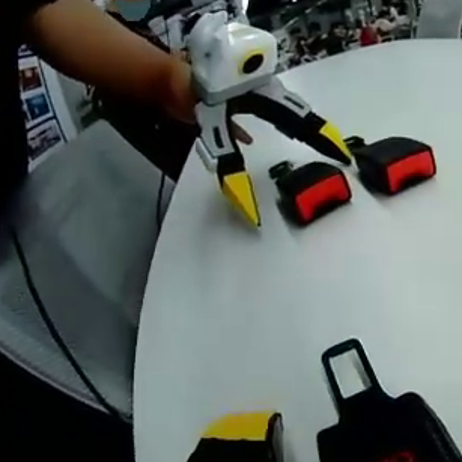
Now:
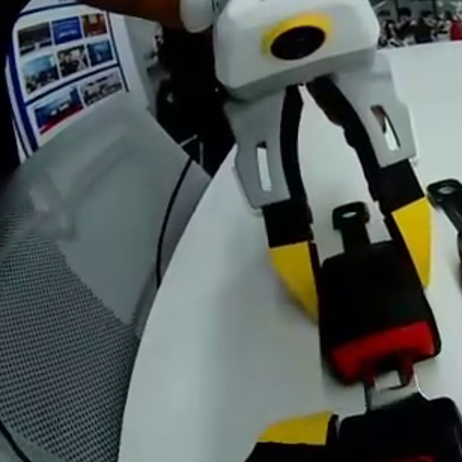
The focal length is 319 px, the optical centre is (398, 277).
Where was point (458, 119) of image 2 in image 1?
[363, 106]
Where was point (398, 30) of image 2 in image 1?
[310, 46]
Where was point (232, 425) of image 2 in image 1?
[235, 282]
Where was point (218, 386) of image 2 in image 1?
[223, 270]
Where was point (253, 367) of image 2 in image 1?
[245, 252]
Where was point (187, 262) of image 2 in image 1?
[179, 229]
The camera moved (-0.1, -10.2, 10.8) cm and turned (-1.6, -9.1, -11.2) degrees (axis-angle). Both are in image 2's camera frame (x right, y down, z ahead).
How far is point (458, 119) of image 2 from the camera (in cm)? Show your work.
In image 1: (363, 106)
Lens distortion: too large to triangulate
Estimated depth ~ 38.2 cm
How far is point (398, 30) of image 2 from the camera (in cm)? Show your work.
In image 1: (310, 46)
Lens distortion: too large to triangulate
Estimated depth ~ 412.8 cm
